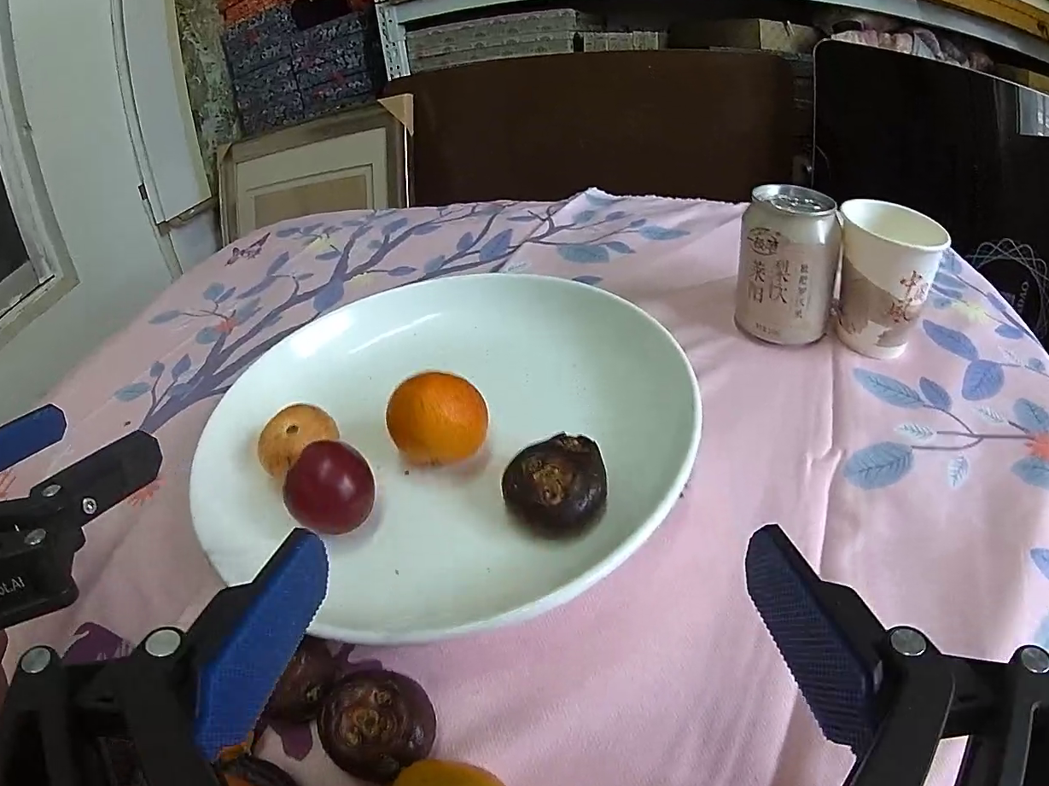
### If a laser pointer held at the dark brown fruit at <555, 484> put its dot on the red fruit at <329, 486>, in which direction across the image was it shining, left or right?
left

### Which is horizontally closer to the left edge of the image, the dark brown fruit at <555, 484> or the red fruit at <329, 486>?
the red fruit

